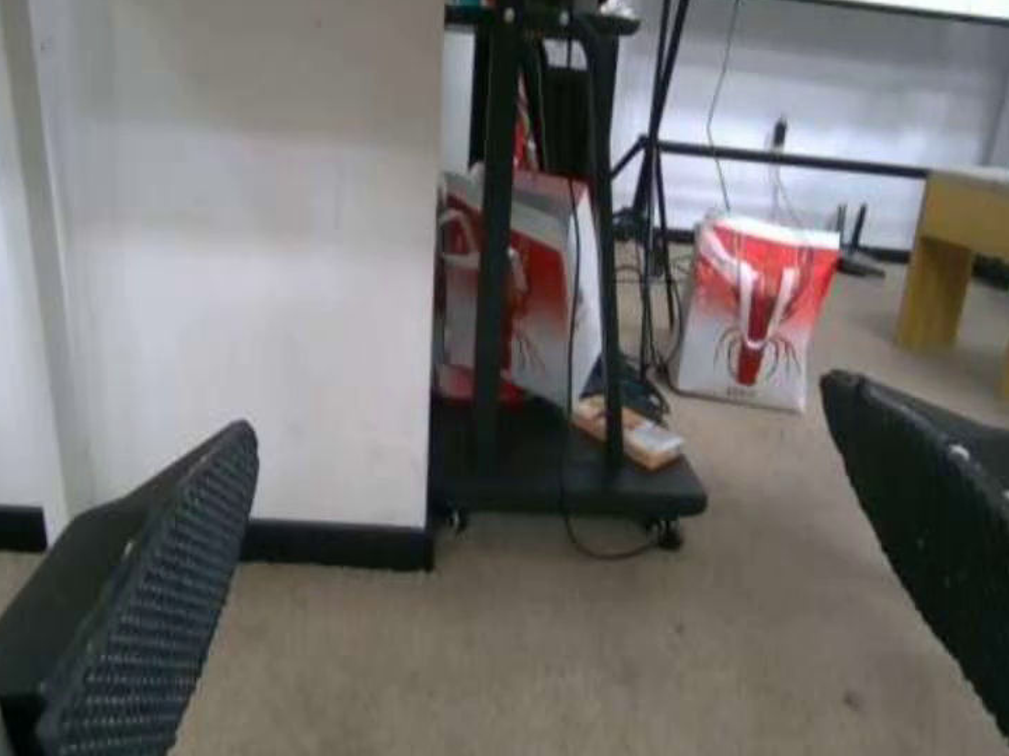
Query: Am I right that the bag located at <756, 287> is wider than 0.45 meters?
a: No
b: Yes
Result: a
Query: How far is the bag located at <756, 287> from me, looking through this camera?
a: 3.16 meters
b: 4.68 meters
c: 1.45 meters
d: 2.14 meters
Result: c
